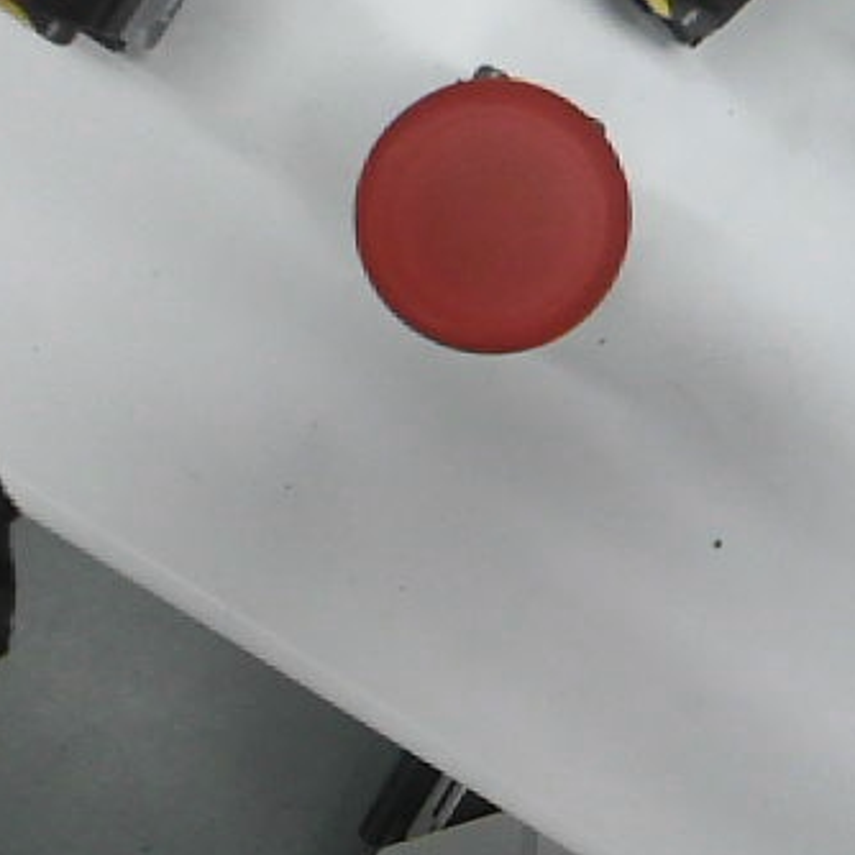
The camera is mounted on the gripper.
6 cm of clearance, enough for the red-capped button at pixel x=492, y=188?
Yes.

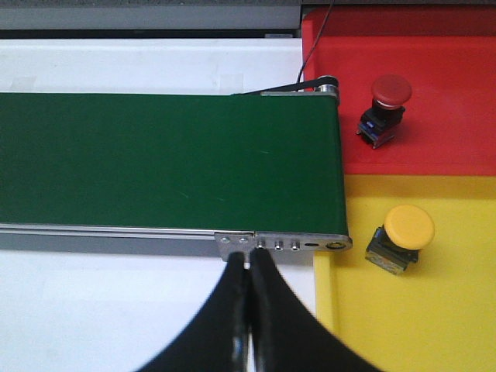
8.5 cm of clearance, enough for the red button at pixel x=391, y=89?
Yes.

